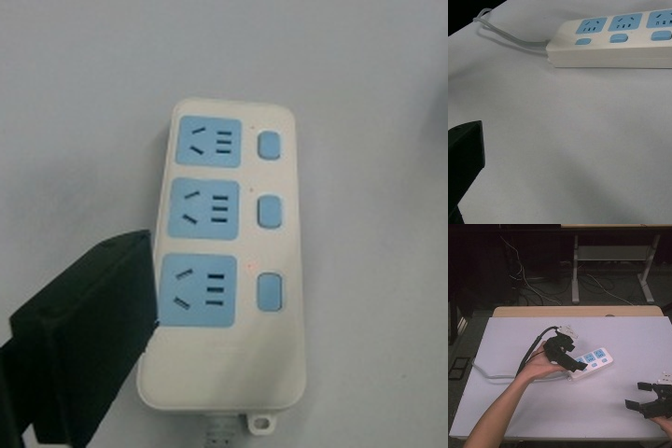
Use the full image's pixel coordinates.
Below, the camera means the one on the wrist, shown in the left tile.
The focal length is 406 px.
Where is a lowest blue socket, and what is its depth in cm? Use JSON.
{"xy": [199, 290], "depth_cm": 18.2}
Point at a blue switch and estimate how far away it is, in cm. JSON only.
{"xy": [271, 290], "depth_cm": 18.7}
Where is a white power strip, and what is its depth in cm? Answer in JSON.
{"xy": [224, 253], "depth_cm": 19.2}
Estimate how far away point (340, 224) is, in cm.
24.0
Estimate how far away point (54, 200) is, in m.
0.223
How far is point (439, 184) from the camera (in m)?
0.263
